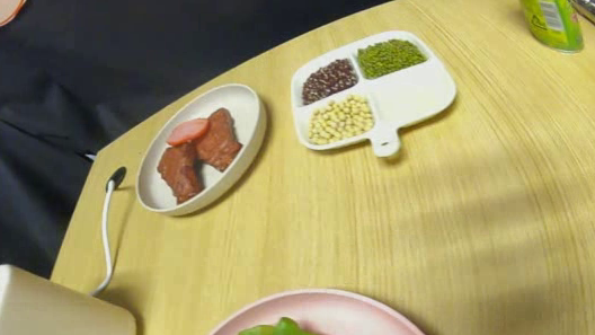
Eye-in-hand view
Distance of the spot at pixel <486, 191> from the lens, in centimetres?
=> It's about 23.7 centimetres away.
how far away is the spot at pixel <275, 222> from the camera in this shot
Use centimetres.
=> About 32.1 centimetres from the camera.
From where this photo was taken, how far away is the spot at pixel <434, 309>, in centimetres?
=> Roughly 20.3 centimetres.
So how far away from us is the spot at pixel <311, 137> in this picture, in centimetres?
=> Depth: 35.0 centimetres.
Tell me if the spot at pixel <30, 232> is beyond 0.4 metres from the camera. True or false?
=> True.
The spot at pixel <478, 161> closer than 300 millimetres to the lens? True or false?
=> True.
